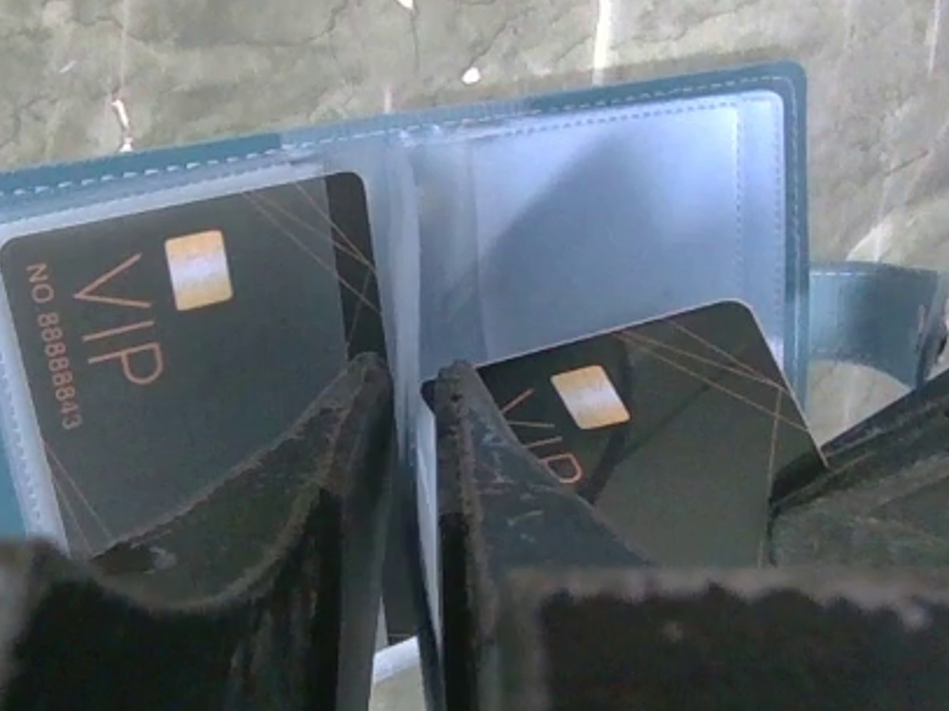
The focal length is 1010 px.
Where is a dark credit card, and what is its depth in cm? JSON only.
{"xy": [192, 308], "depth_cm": 15.0}
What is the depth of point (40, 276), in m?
0.142
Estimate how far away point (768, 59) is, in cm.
18.9
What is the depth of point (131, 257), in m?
0.146
